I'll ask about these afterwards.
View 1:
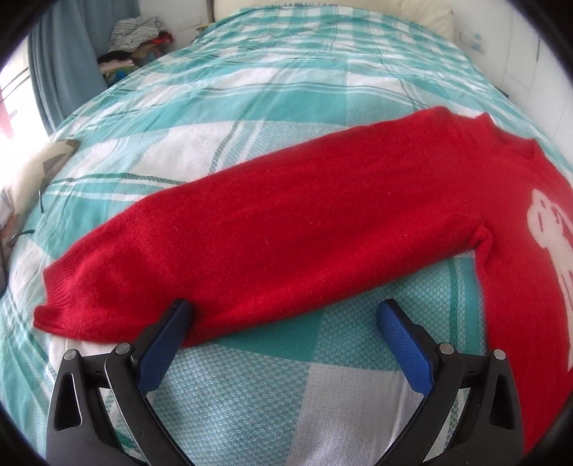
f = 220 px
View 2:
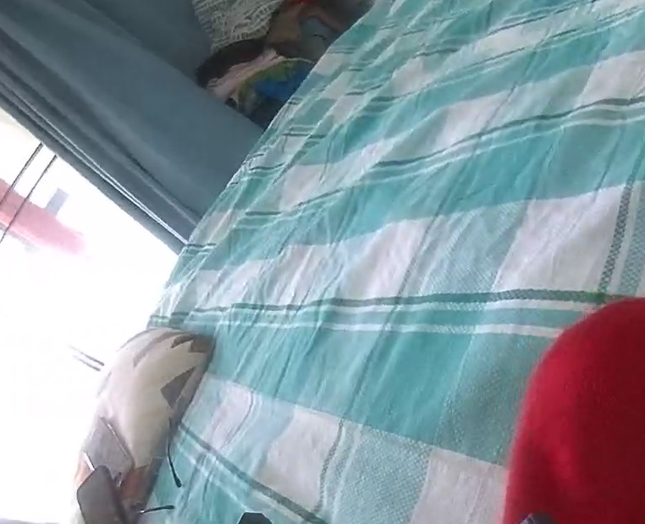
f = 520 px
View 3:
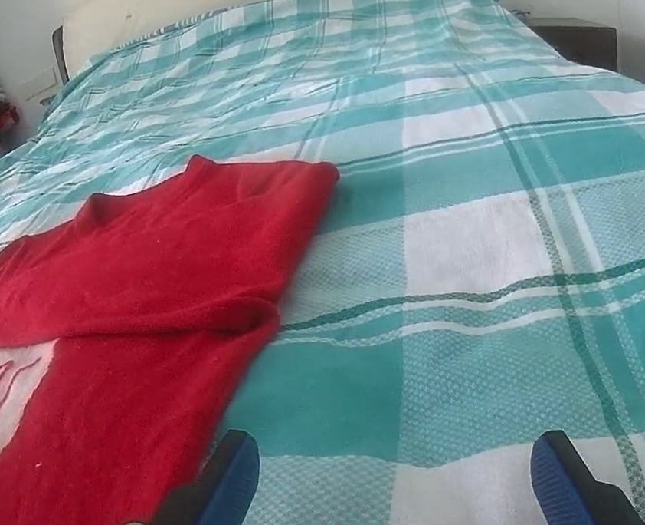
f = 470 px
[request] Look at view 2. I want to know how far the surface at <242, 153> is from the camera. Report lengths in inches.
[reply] approximately 76.7 inches
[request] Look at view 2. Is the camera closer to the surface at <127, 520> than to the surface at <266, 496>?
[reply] no
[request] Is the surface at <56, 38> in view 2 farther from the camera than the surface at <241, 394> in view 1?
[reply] yes
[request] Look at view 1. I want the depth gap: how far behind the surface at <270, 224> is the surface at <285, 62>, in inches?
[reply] approximately 7.0 inches
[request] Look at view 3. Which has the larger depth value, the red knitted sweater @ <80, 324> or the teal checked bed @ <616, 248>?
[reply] the red knitted sweater
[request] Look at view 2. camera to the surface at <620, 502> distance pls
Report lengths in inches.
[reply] approximately 5.7 inches
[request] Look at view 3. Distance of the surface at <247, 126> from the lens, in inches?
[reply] approximately 22.5 inches
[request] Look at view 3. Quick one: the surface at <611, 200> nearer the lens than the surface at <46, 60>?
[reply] yes
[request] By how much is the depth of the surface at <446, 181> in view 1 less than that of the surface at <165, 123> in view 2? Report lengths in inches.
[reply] 67.9 inches
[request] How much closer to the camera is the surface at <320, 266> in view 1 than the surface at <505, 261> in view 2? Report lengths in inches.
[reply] 8.0 inches
